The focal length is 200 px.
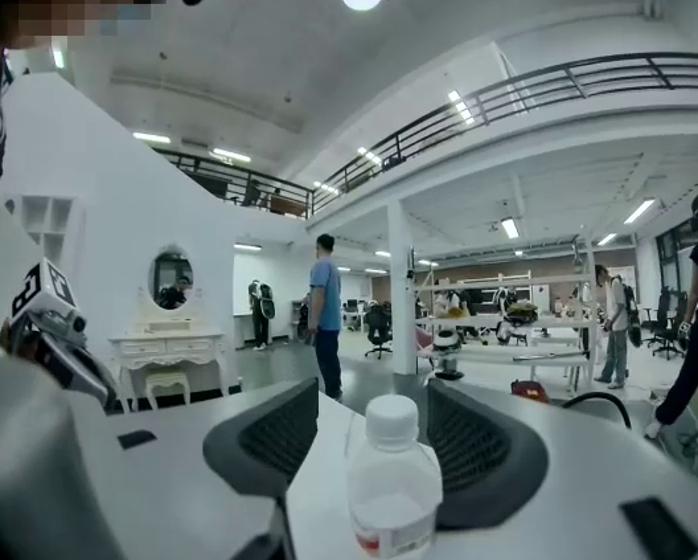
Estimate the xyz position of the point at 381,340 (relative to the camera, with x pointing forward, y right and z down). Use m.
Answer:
(4.040, 0.666, 1.278)

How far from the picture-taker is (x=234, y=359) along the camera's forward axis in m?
1.95

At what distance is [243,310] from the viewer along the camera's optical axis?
452.7 centimetres

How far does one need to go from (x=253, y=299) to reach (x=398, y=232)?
124.91 inches

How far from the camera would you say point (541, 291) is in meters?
4.10

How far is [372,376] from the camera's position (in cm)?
244.3

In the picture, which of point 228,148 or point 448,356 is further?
point 228,148

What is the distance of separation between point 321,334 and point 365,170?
3.38 metres

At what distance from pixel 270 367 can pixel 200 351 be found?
1685 millimetres

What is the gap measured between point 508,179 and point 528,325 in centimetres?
182.5

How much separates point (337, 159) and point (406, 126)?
12.915 ft

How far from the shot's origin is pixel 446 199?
8.452 feet

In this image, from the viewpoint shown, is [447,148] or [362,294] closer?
[447,148]

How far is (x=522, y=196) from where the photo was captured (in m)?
2.27

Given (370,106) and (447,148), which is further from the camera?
(370,106)

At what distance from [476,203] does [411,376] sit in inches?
110.56

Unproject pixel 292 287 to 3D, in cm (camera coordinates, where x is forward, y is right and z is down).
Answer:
(545.3, -154.8, 21.5)

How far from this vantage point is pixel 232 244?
82.50 inches

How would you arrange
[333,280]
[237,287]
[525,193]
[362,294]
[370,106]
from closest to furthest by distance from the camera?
[333,280] → [525,193] → [370,106] → [237,287] → [362,294]

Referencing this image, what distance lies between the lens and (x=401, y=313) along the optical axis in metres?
2.40

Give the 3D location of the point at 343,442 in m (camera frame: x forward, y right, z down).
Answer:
(0.344, -0.019, 0.333)

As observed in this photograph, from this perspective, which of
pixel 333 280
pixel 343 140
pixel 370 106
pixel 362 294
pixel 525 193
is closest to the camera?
pixel 333 280

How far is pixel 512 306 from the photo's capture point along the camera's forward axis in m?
1.58
